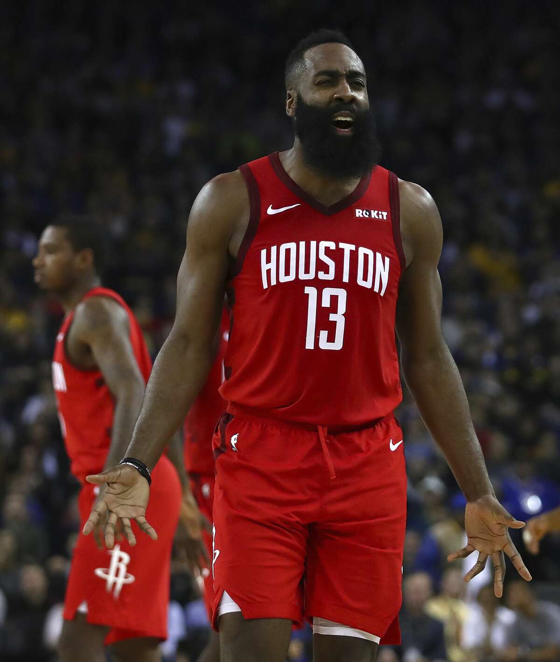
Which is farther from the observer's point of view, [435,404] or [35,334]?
[35,334]

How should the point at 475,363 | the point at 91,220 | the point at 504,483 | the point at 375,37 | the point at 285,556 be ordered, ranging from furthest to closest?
the point at 375,37 > the point at 475,363 > the point at 504,483 > the point at 91,220 > the point at 285,556

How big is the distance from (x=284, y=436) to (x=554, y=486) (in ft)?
51.6

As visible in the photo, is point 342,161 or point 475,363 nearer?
point 342,161

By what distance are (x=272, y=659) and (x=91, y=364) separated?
3871 mm

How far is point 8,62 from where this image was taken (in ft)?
115

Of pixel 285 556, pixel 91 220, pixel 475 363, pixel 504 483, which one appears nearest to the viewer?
pixel 285 556

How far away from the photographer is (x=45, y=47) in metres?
36.1

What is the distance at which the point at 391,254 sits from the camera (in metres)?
7.01

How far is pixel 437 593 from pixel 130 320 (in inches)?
406

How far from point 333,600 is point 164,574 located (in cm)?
339

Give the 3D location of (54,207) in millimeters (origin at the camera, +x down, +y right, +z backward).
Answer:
(-1764, -3223, -30594)

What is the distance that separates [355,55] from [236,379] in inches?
47.2

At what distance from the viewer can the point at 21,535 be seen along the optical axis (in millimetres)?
20297

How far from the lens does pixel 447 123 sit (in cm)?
3653

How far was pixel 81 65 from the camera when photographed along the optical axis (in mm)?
36062

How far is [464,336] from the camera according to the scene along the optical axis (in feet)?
89.7

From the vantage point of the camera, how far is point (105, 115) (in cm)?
3403

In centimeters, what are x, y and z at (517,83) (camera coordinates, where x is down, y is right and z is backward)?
(-436, 419, -3772)

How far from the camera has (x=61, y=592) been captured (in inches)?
742

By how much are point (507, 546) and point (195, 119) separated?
28.7m

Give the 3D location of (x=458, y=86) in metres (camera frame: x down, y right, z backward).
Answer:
(-4.30, 3.13, -37.62)
